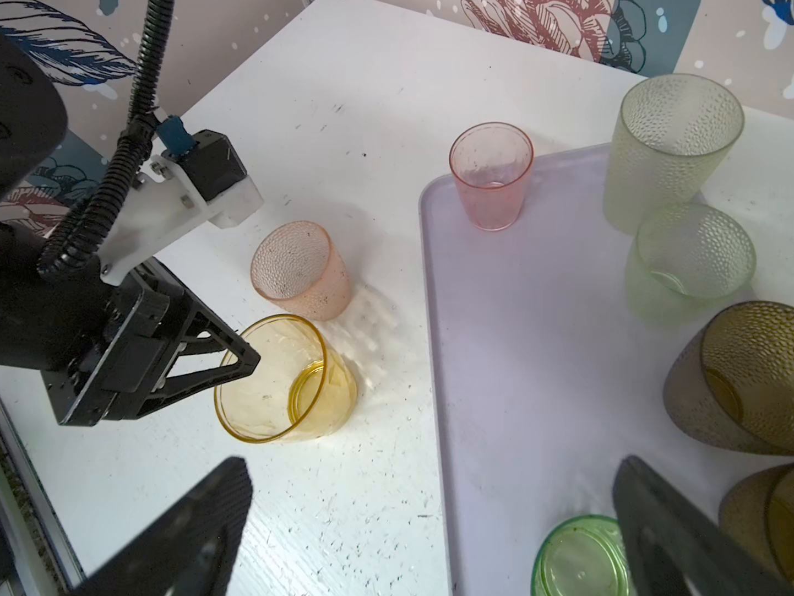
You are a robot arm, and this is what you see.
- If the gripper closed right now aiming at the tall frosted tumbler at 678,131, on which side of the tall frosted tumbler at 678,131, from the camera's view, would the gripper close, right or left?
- Left.
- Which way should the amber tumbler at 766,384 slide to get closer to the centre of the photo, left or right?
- Left.
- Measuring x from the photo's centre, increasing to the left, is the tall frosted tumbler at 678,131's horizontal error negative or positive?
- Negative.
